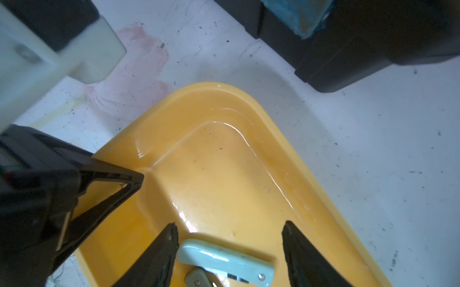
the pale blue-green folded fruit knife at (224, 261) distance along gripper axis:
1.2 inches
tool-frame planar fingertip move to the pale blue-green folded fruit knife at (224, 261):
0.2 inches to the left / 3.2 inches down
